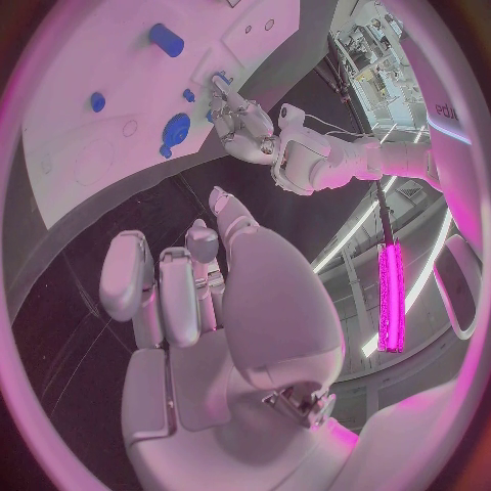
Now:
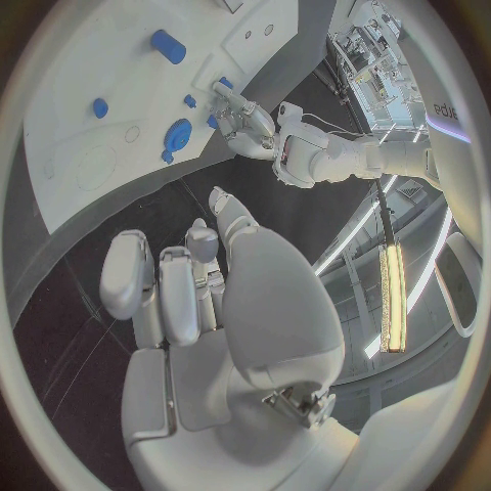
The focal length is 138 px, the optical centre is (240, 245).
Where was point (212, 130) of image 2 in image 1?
[211, 125]
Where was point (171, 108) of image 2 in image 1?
[169, 103]
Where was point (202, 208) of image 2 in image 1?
[200, 204]
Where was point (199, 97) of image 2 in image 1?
[198, 91]
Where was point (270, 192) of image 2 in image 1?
[269, 189]
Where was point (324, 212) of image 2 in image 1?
[324, 210]
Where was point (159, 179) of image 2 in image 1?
[157, 174]
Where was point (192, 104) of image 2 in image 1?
[191, 99]
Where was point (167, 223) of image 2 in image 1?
[165, 218]
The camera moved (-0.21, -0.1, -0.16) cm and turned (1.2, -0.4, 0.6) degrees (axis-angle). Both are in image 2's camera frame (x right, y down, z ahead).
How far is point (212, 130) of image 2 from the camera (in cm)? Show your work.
In image 1: (211, 125)
Lens distortion: too large to triangulate
Estimated depth ≈ 33.4 cm
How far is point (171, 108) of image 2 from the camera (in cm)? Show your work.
In image 1: (169, 103)
Lens distortion: too large to triangulate
Estimated depth ≈ 16.3 cm
